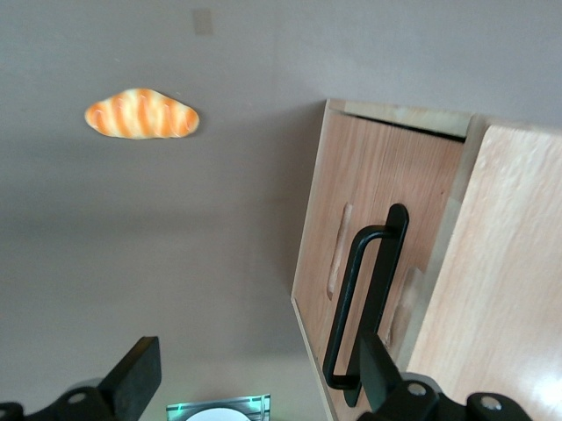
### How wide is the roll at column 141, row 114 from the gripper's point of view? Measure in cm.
6.1 centimeters

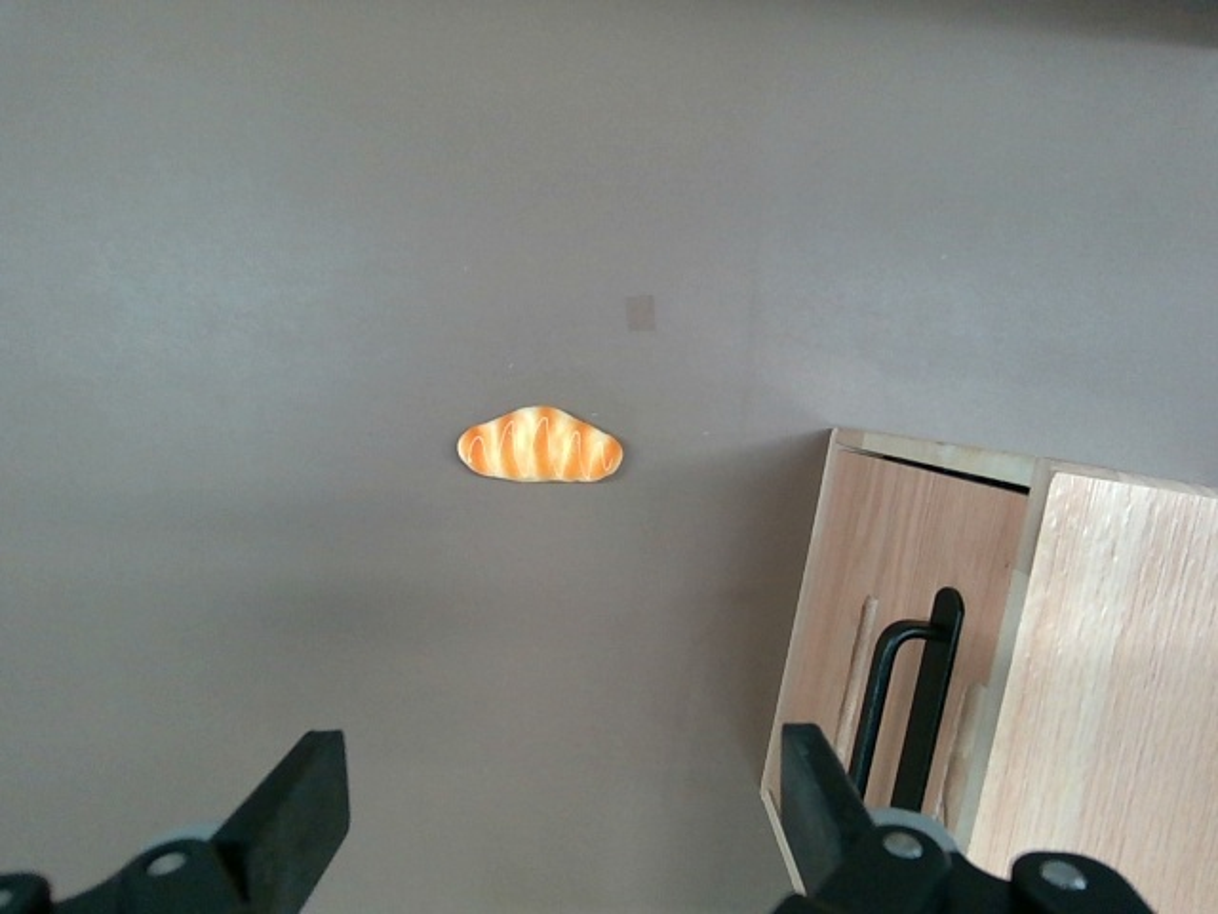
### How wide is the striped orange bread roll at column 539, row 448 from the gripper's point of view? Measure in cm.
6.3 centimeters

